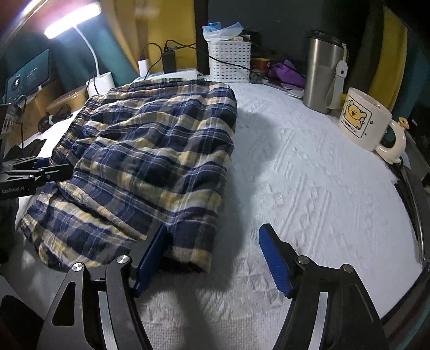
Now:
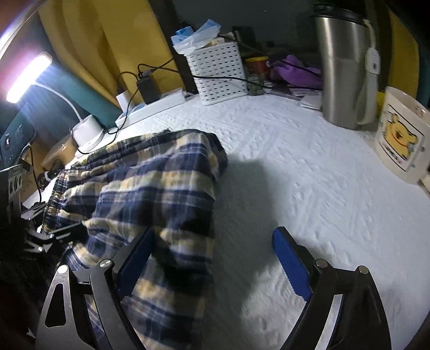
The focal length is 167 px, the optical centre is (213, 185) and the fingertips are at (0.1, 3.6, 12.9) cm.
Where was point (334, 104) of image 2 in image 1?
[311, 94]
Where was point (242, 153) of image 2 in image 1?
[245, 109]
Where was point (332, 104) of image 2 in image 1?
[310, 95]
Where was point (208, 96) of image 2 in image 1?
[220, 76]
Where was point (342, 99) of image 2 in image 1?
[317, 91]
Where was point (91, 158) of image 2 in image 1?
[134, 85]
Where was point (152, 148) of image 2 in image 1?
[191, 86]
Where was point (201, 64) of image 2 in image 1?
[221, 51]
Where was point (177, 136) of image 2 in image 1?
[210, 83]
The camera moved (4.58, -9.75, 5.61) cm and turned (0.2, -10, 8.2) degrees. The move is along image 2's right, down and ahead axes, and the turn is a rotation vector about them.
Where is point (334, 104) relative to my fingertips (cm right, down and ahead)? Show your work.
Match in image 1: (311, 94)
Lens distortion: too large to triangulate
Estimated depth: about 15.9 cm
Right of the camera: about 16.2 cm
Down from the camera: about -10.8 cm
Offset = (right, down, depth) - fingertips = (16.2, -10.8, 15.9) - (0.1, 3.6, 12.9) = (16.1, -14.4, 3.0) cm
Between the fingers? no
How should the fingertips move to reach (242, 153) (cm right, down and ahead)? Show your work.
Match in image 1: (245, 109)
Lens distortion: too large to triangulate
Estimated depth: about 18.7 cm
Right of the camera = (x - centre x) * depth / focal length = (242 - 213) * 18.7 / 167 = 3.2 cm
Down from the camera = (y - centre y) * depth / focal length = (153 - 185) * 18.7 / 167 = -3.6 cm
Offset = (right, down, depth) - fingertips = (3.2, -3.6, 18.7) - (0.1, 3.6, 12.9) = (3.1, -7.2, 5.8) cm
Between the fingers? no
